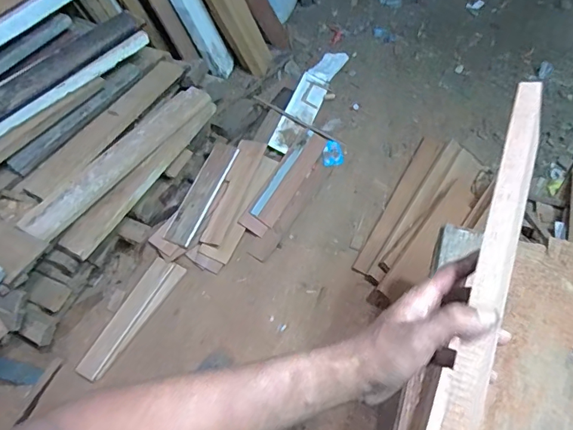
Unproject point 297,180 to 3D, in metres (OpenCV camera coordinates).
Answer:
(0.043, -0.135, 1.766)

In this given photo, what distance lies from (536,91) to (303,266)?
49.38 inches

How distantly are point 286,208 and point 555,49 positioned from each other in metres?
1.553

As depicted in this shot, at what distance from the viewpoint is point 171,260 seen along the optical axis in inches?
64.62

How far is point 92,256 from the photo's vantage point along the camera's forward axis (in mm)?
1405

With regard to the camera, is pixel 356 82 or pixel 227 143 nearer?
pixel 227 143

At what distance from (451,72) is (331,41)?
614 millimetres

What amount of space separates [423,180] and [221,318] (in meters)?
0.898

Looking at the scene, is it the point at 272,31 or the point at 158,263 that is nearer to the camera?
the point at 158,263

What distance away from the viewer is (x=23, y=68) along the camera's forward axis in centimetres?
136.0

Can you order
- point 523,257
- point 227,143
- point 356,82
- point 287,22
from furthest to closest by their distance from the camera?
point 287,22 > point 356,82 > point 227,143 > point 523,257

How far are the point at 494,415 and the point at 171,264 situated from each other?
1.161m

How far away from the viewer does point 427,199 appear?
166.3 cm

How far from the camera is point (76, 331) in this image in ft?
5.062

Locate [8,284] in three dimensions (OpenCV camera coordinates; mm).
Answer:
(-685, 171, 1138)

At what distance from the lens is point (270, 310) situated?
1.533 meters

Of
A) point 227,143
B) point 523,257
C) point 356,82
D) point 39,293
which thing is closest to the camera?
point 523,257

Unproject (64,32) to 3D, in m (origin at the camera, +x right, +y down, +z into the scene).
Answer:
(-0.714, -0.588, 1.488)

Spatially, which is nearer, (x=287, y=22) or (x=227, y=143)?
(x=227, y=143)

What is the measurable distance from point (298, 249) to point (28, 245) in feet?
2.751

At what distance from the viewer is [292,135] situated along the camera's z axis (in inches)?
74.40

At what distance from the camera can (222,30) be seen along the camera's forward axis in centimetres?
192.3

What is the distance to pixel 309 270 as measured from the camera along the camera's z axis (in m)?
1.598
